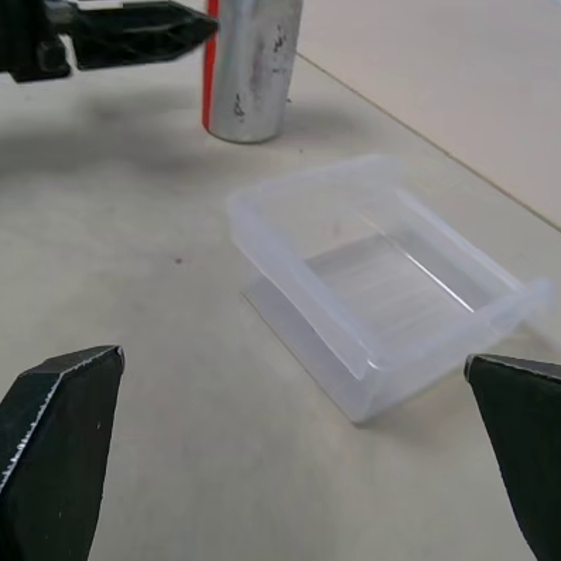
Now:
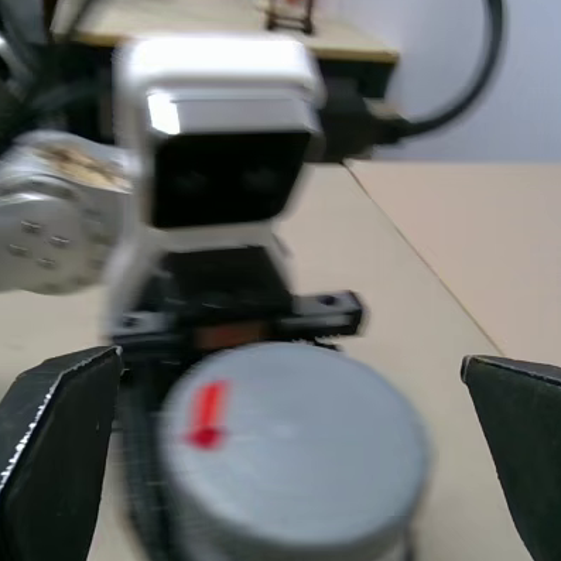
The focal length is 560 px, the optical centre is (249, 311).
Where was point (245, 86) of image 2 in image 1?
out of view
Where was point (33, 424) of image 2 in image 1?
on the gripper
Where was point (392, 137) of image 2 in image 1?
out of view
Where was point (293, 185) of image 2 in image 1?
out of view
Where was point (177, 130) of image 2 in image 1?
out of view
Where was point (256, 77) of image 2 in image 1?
out of view
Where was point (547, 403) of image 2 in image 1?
on the gripper
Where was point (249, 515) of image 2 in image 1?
out of view
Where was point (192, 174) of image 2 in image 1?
out of view
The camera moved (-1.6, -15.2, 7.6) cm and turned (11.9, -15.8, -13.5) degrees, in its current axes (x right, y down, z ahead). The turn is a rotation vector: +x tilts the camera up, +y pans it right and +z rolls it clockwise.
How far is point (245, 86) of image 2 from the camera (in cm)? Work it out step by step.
Match in image 1: out of view, so can't triangulate
Depth ≈ 13.3 cm
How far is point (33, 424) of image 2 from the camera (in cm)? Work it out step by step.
Match in image 1: it moves with the camera, so can't triangulate
Depth ≈ 6.7 cm
